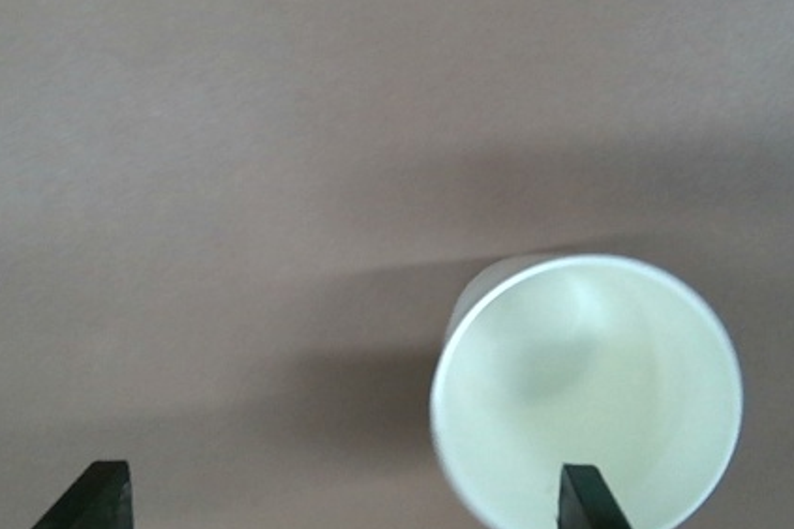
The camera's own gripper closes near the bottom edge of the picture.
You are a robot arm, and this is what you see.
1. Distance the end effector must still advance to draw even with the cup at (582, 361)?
10.0 cm.
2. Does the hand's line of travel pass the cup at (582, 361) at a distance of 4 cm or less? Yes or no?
No.
